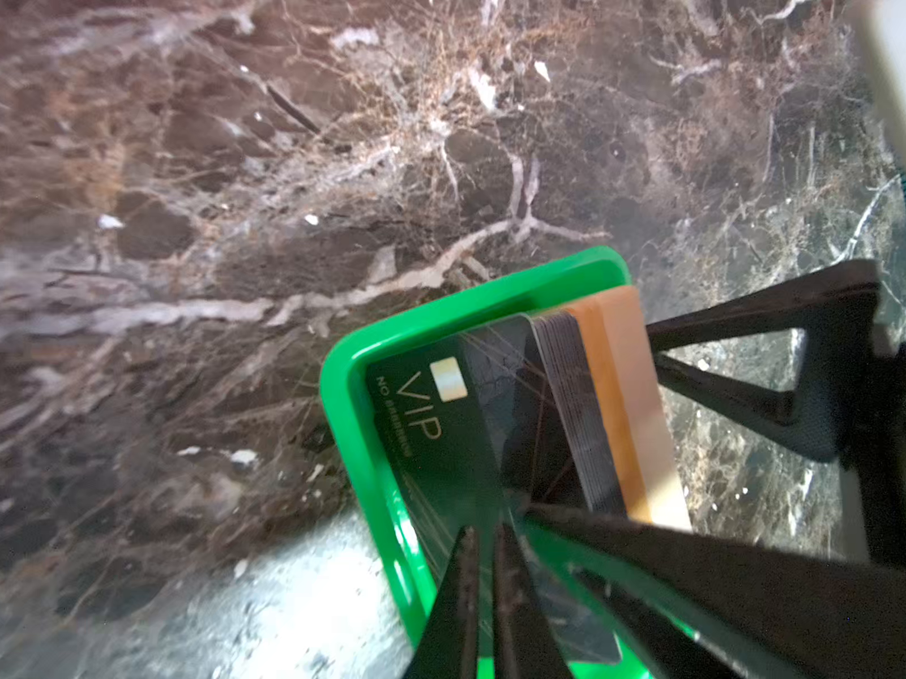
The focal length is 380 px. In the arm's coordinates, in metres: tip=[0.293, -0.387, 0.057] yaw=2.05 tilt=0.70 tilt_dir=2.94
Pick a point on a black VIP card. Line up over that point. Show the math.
Black VIP card: at (421, 434)
Going straight down, the gripper lands at: (439, 510)
Gap right in the image ~ -0.005 m
Gap up in the image ~ 0.022 m
Image right, in the arm's axes = (cos(yaw), sin(yaw)) = (cos(2.05), sin(2.05)) = (-0.461, 0.887)
Image up, in the arm's axes = (-sin(yaw), cos(yaw)) = (-0.887, -0.461)
Move = gap right * image right + gap up * image up = -0.005 * (-0.461, 0.887) + 0.022 * (-0.887, -0.461) = (-0.017, -0.015) m
Goal = tip + move = (0.293, -0.387) + (-0.017, -0.015) = (0.276, -0.402) m
Length of the move = sqrt((-0.017)**2 + (-0.015)**2) = 0.023 m
Lined up before the move (within 0.02 m)? 0.023 >= 0.02, so no
